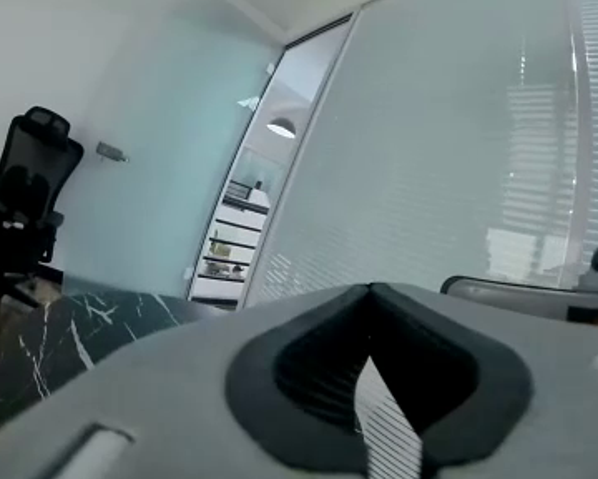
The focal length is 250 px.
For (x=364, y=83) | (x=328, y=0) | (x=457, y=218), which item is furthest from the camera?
(x=328, y=0)

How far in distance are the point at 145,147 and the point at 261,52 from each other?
3.790 ft

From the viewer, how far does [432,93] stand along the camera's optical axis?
632 millimetres

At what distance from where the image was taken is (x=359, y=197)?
0.828 m

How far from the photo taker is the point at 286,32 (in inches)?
69.85

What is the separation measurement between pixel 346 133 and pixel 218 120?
1.258 metres

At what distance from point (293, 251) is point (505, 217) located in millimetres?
783

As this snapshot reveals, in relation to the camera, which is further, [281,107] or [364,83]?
[281,107]

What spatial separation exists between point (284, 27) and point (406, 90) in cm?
178.5

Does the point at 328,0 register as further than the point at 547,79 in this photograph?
Yes

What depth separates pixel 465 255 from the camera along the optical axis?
529 mm

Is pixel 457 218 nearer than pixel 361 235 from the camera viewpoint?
Yes

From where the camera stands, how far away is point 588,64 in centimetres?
24.5

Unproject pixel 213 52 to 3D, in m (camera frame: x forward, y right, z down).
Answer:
(1.558, -0.724, -1.316)

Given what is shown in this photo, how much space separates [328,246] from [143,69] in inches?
66.57

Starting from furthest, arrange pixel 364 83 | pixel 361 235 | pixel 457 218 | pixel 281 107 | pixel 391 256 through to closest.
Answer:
pixel 281 107 → pixel 364 83 → pixel 361 235 → pixel 391 256 → pixel 457 218

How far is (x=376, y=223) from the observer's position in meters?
0.757

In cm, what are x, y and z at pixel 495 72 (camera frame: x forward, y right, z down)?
(46.0, 55.3, -46.2)

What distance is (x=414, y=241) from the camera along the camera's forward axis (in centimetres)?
64.6

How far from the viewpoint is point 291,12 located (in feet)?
5.693

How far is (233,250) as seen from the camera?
250.6 centimetres

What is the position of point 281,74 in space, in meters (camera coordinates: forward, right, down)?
(1.982, -0.231, -1.461)
